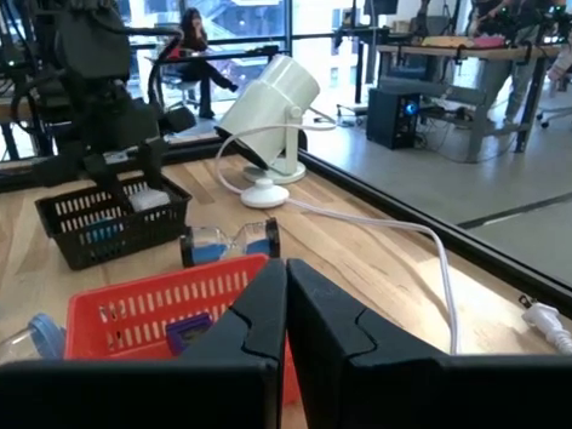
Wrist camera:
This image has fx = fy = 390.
Q1. How much distance separates the camera from the point at [515, 196]?
A1. From the viewpoint of this photo, the point at [515, 196] is 2.64 meters away.

Q2. Distance from camera to the point at [58, 158]: does it exceed 0.2 meters?
A2. Yes.

Q3. Are the camera and the point at [533, 196] separated by more than 4.4 meters?
A3. No.

Q4. How distant is the point at [515, 196] from the point at [530, 62]?
A4. The Euclidean distance from the point at [530, 62] to the point at [515, 196] measures 1.23 meters.

Q5. What's the z-distance of the point at [409, 152] from the camera?
A5. Relative to the camera, the point at [409, 152] sits at a depth of 3.50 meters.

Q6. I need the actual distance from the point at [409, 152] to the point at [398, 186], not the on-screen one.
A6. The distance from the point at [409, 152] to the point at [398, 186] is 0.84 meters.

Q7. Compare the depth of the point at [398, 186] and the point at [178, 333]; which is closer to the camera?
A7. Comparing the point at [398, 186] and the point at [178, 333], the smaller distance from the camera belongs to the point at [178, 333].

